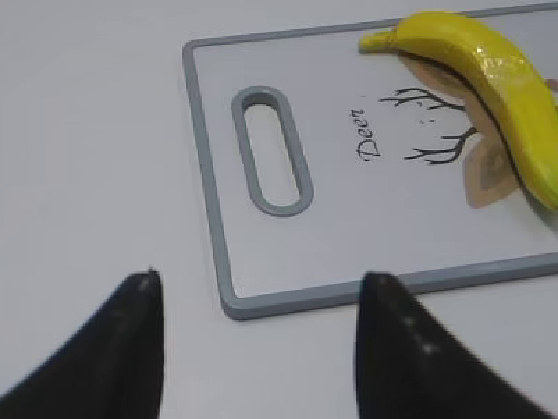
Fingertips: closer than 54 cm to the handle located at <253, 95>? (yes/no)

yes

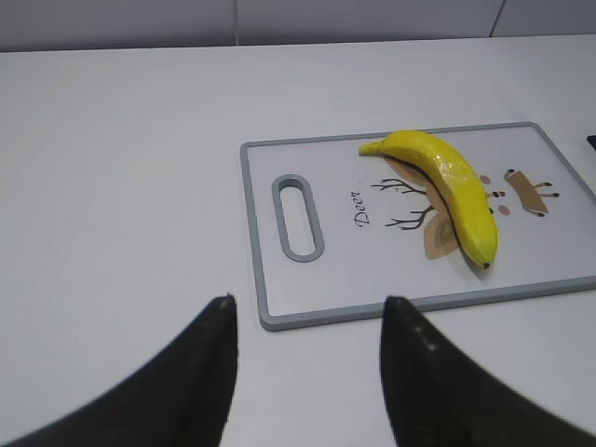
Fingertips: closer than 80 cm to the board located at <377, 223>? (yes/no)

yes

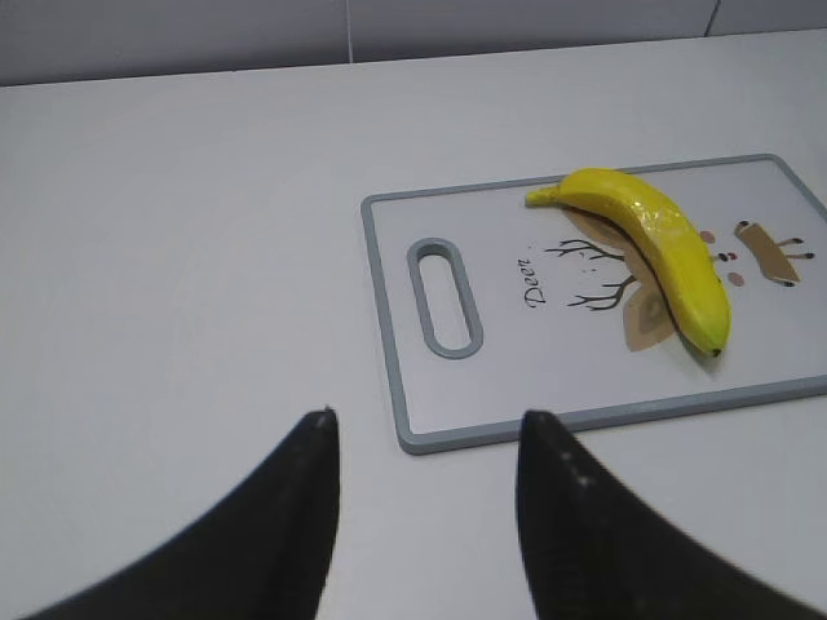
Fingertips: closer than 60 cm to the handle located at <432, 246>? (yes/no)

yes

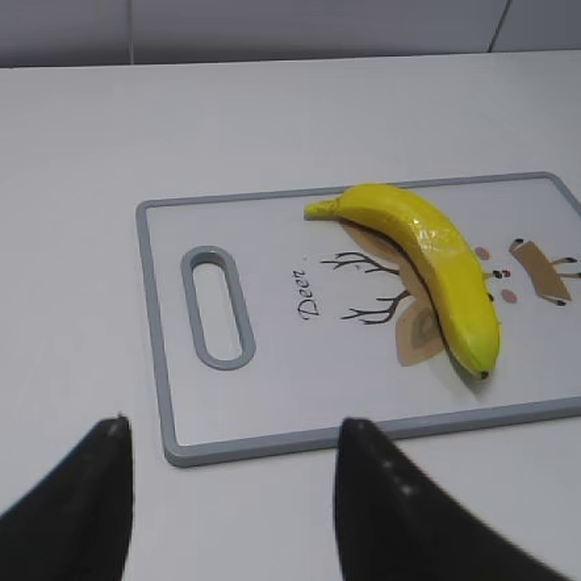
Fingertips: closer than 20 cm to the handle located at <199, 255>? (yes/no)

no

